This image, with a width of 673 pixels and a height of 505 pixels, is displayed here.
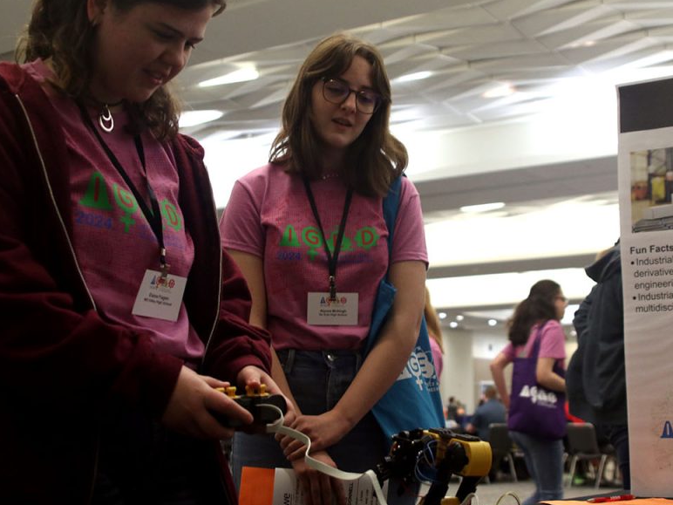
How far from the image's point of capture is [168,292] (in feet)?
3.92

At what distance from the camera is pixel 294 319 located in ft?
5.46

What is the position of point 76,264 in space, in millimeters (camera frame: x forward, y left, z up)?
(1072, 276, -13)

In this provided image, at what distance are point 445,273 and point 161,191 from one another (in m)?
12.8

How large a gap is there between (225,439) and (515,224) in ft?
39.5

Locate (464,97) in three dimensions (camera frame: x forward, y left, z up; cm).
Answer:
(827, -106, 129)

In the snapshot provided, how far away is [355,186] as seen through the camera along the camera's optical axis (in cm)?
173

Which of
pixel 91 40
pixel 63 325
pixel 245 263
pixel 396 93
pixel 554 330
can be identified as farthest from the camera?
pixel 396 93

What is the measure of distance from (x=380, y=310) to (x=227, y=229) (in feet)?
1.00

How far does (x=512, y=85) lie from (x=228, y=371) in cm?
705

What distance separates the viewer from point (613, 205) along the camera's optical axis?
11561mm

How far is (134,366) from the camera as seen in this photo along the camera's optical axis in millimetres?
995

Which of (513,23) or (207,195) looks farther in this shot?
(513,23)

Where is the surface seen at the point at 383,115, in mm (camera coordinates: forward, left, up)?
(1762, -83, 242)

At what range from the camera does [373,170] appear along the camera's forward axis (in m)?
1.73

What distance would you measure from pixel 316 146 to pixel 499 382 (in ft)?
18.3

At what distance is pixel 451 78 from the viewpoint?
7756 millimetres

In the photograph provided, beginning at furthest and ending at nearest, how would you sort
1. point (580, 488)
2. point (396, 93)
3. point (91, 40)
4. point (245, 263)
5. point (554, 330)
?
point (580, 488) → point (396, 93) → point (554, 330) → point (245, 263) → point (91, 40)

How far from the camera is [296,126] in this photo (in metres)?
1.75

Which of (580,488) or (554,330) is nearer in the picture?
(554,330)

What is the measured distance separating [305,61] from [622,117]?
0.69 m

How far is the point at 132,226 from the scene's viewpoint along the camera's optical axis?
1166 millimetres

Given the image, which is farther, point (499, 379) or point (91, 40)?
point (499, 379)
